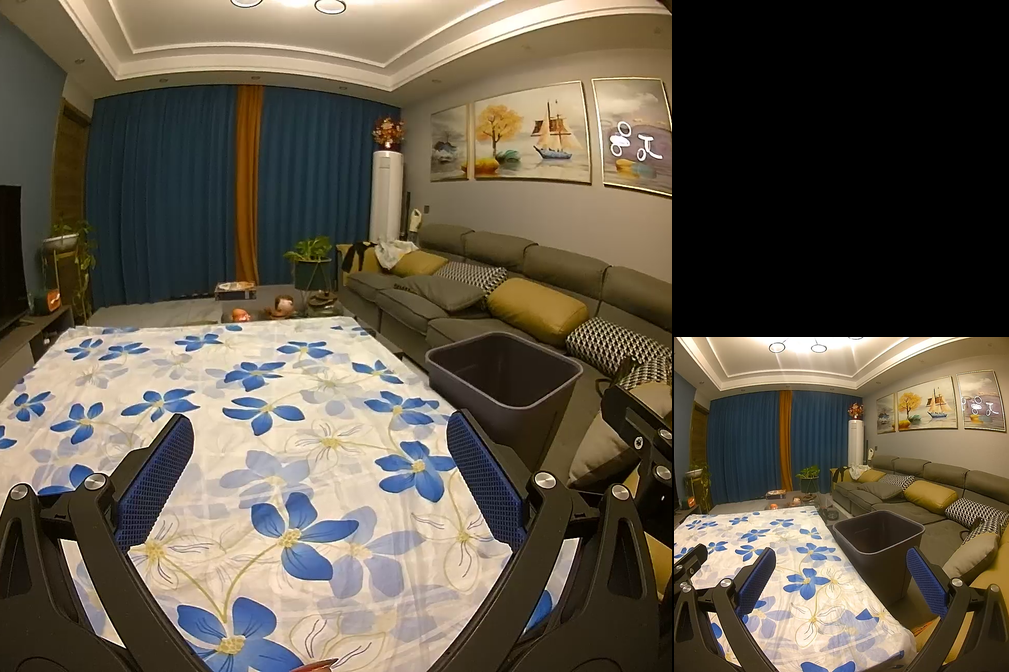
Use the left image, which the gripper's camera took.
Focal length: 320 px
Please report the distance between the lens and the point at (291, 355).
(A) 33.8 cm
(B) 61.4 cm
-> B
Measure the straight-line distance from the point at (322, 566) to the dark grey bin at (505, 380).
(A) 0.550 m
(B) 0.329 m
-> A
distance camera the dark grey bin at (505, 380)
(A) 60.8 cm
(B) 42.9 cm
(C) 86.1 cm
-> A
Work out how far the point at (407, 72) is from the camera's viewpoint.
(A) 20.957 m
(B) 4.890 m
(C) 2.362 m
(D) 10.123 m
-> C
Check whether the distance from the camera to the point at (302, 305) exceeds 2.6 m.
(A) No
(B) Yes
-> A
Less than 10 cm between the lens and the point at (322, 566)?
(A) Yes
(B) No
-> B
